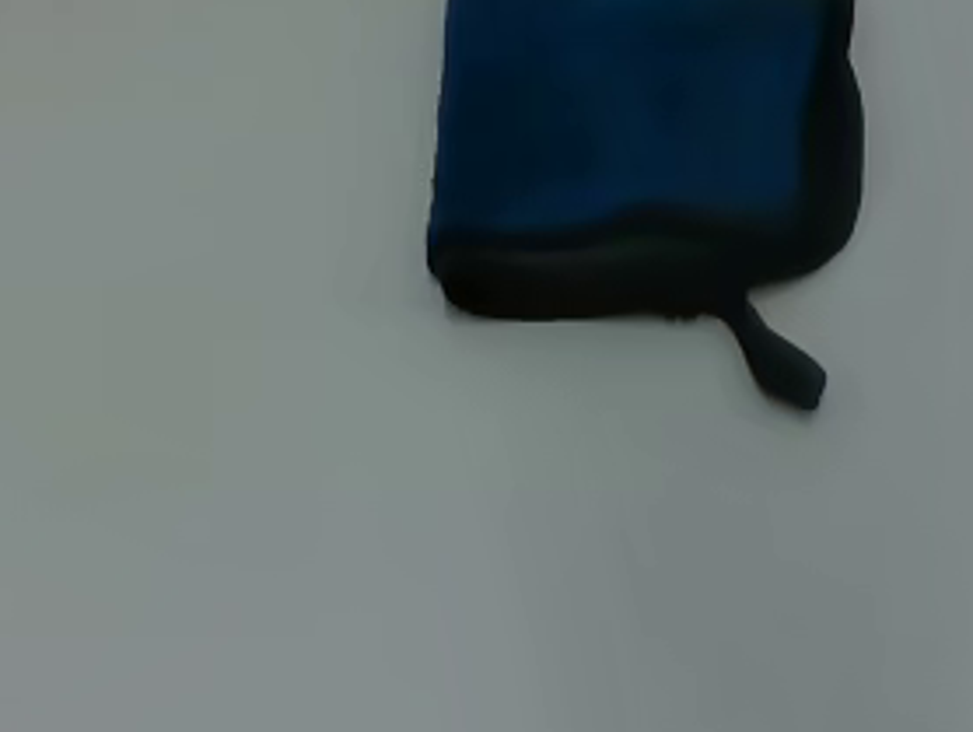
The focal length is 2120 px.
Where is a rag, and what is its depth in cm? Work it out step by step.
Pixel: (645, 131)
Opposite edges: (436, 159), (858, 193)
Size in the image = √((858 - 436)² + (193 - 159)²) = 423 px
Real size ≈ 11.2 cm
Distance from the camera = focal length × real size / size in the image = 2120 × 11.2 / 423 = 56.1 cm
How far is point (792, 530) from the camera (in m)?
0.526
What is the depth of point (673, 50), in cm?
58.0
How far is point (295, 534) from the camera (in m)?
0.533
